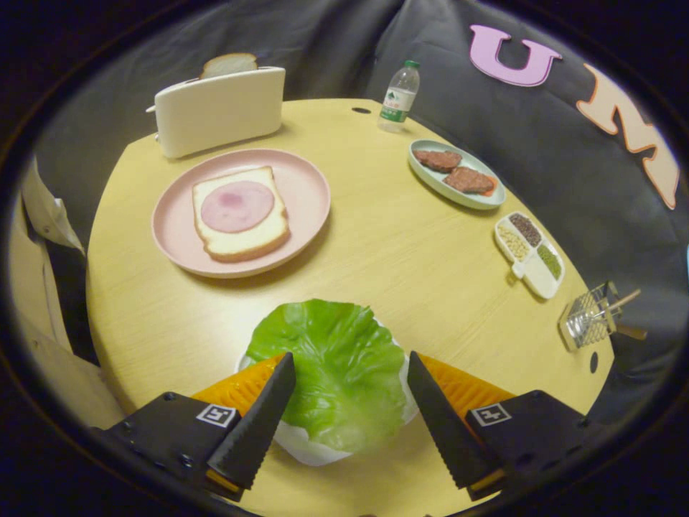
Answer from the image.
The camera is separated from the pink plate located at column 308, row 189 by 27.1 cm.
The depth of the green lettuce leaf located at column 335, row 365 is 13.5 cm.
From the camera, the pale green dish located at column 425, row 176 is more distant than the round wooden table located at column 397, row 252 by 6.3 cm.
